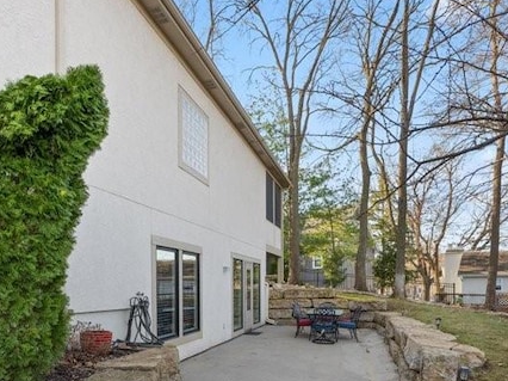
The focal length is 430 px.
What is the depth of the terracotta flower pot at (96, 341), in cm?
457.4
